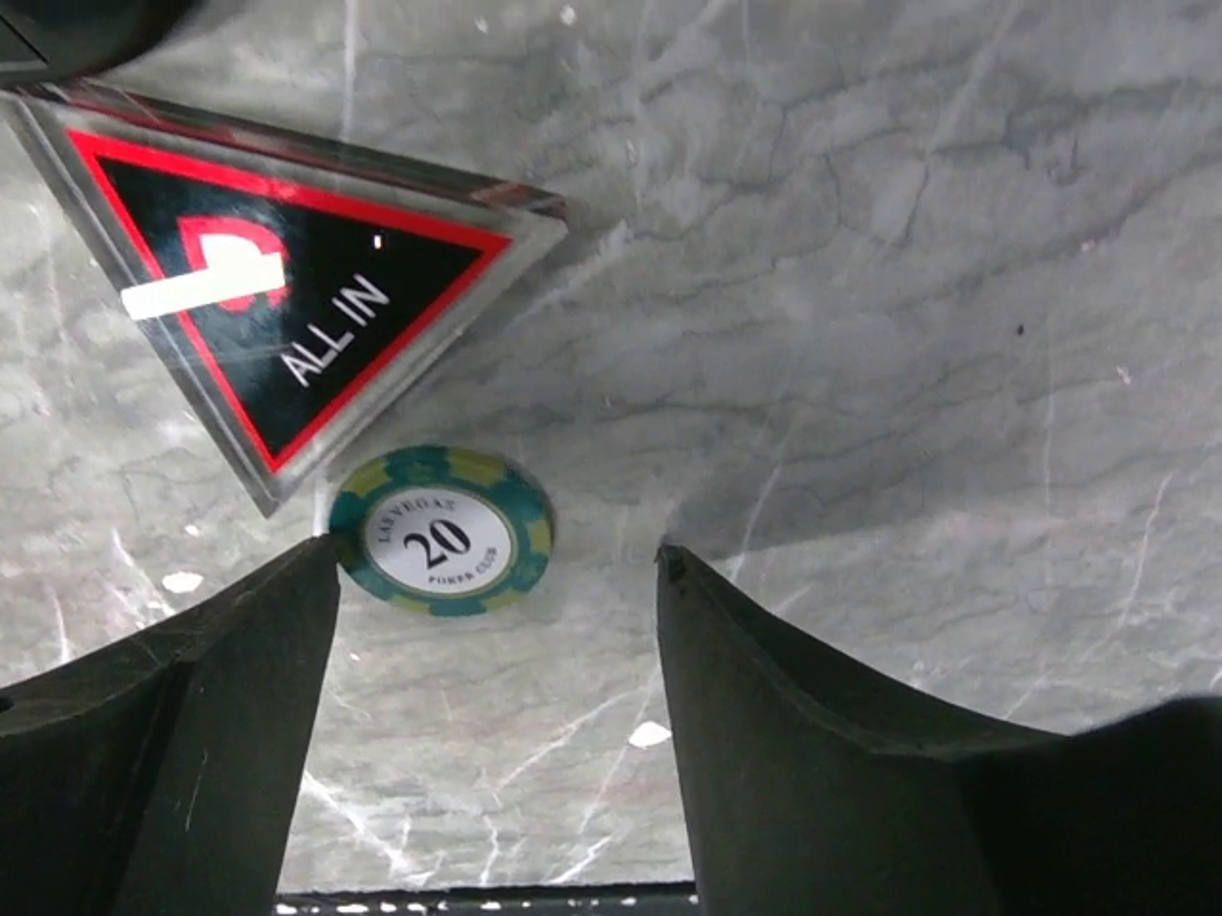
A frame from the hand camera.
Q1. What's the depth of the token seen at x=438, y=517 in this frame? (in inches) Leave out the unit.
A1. 5.7

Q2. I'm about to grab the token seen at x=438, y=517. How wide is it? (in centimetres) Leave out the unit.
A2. 4.0

